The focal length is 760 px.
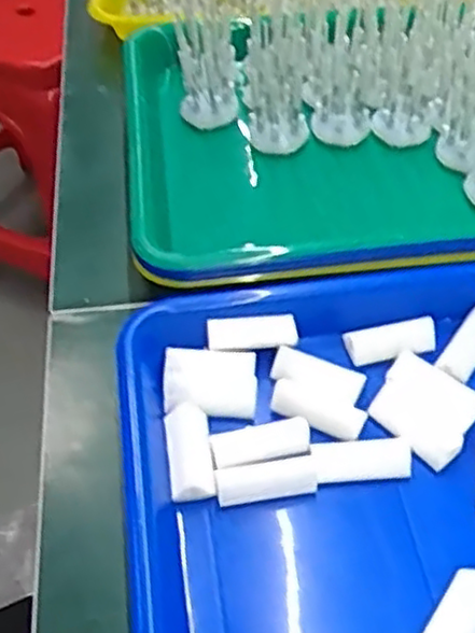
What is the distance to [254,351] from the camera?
0.391 m

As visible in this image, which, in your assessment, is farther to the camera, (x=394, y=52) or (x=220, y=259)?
(x=394, y=52)

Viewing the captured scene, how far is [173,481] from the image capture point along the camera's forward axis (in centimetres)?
34.6

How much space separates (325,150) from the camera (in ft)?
1.635

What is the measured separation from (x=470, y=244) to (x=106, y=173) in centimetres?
23.4

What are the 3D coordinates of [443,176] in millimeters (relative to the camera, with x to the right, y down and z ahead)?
(131, -89, 482)

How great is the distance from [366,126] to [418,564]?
288 millimetres

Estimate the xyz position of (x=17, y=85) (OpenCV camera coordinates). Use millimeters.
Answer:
(-306, -322, 1074)

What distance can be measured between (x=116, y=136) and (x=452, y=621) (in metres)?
0.366

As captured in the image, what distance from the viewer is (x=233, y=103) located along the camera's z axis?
0.508 m

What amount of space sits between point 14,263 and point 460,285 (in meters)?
1.014

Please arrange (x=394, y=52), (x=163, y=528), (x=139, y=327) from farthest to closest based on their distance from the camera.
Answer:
1. (x=394, y=52)
2. (x=139, y=327)
3. (x=163, y=528)

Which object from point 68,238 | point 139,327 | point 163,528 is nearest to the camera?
point 163,528

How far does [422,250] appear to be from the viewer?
1.357 ft

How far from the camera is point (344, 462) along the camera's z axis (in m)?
0.354

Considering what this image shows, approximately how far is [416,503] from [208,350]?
0.126 meters

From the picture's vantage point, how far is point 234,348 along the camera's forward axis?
0.392m

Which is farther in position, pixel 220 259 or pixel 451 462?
pixel 220 259

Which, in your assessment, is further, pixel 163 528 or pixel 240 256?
pixel 240 256

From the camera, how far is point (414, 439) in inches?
14.12

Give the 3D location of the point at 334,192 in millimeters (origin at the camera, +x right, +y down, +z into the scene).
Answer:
(65, -84, 513)

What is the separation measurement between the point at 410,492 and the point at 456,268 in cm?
13.4

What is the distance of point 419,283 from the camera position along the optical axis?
41.3 cm
